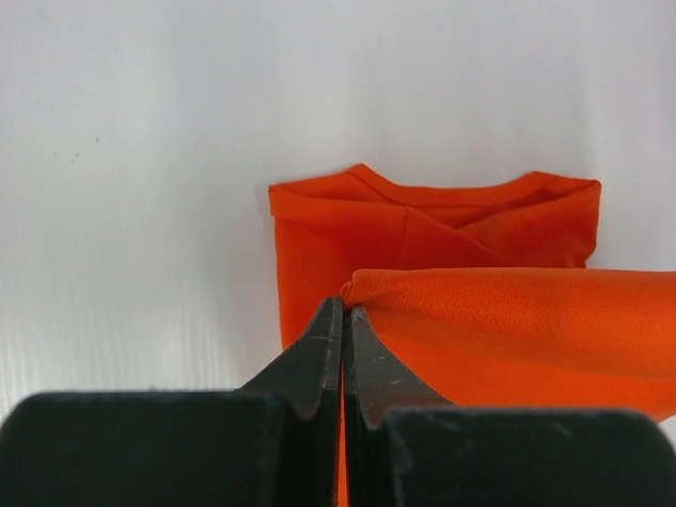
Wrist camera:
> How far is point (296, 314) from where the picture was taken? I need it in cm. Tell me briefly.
Somewhere near 29 centimetres.
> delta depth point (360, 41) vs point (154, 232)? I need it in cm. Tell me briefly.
by 4 centimetres
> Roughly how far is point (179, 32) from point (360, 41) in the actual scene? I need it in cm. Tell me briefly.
Just about 12 centimetres.
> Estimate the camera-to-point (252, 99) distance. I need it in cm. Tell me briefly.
About 29 centimetres.
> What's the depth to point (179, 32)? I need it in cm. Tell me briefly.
The depth is 28 centimetres.
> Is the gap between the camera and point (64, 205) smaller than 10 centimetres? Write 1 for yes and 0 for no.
0
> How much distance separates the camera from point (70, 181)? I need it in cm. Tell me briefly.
The camera is 26 centimetres from point (70, 181).
